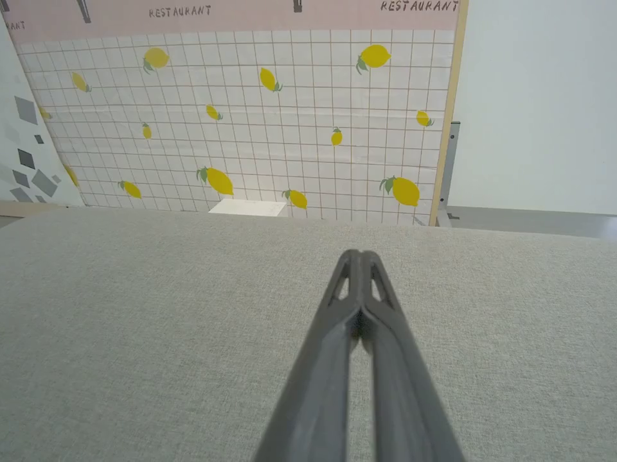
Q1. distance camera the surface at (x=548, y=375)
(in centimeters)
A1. Around 21.7 centimeters.

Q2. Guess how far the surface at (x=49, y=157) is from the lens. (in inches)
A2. Around 46.9 inches.

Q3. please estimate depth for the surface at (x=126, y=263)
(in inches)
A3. Around 15.6 inches.

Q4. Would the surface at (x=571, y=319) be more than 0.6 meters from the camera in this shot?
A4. No.

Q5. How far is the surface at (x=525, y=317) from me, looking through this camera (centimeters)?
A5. Around 26.6 centimeters.

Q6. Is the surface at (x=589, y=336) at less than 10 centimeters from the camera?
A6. No.

